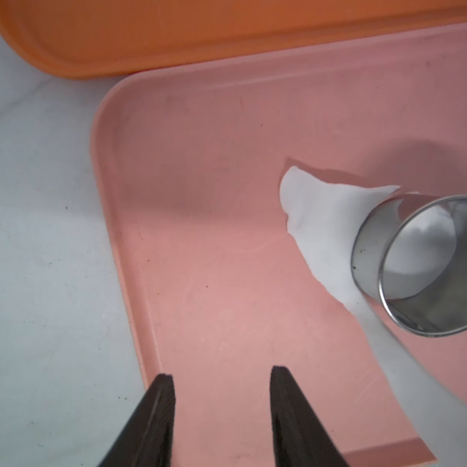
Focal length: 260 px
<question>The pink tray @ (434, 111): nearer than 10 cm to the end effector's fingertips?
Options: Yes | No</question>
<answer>No</answer>
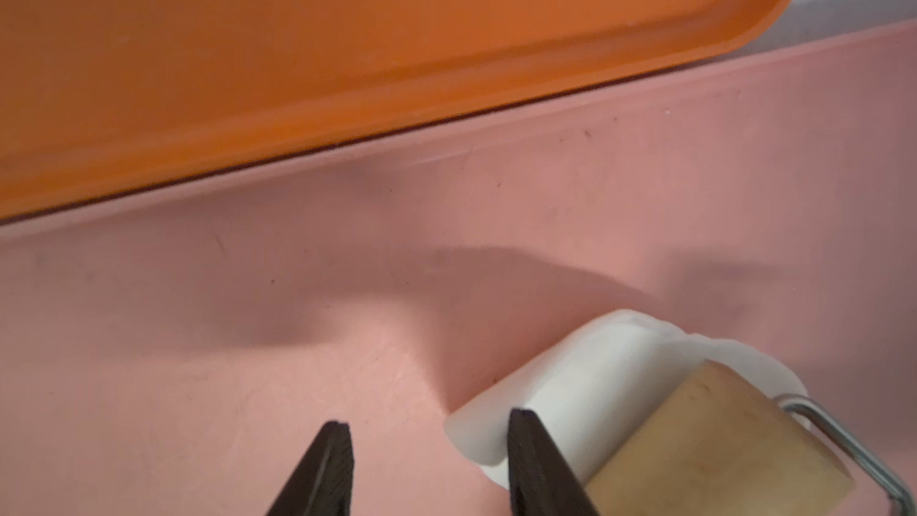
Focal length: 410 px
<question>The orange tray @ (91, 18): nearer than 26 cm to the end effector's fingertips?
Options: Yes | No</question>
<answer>Yes</answer>
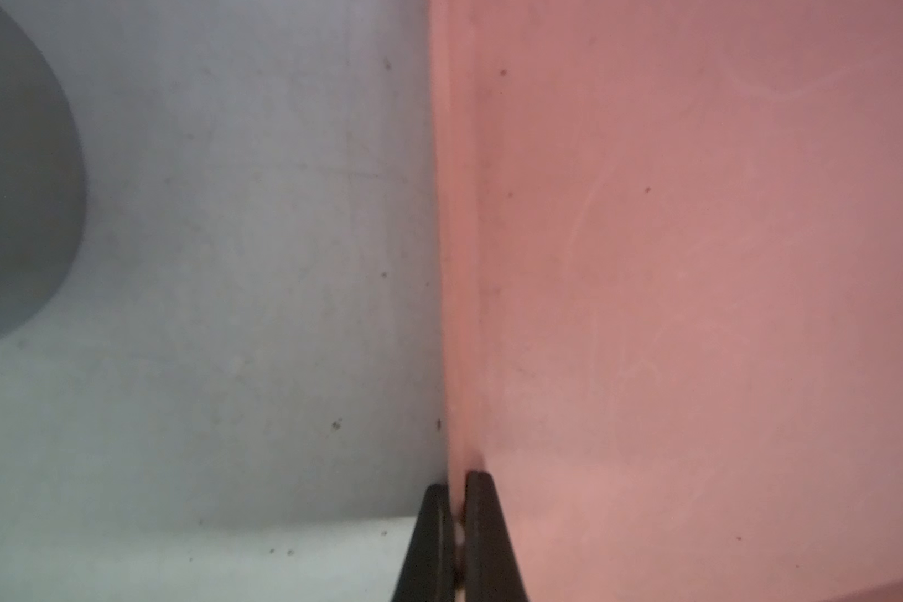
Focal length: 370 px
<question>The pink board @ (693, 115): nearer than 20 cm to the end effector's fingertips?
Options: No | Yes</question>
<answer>Yes</answer>
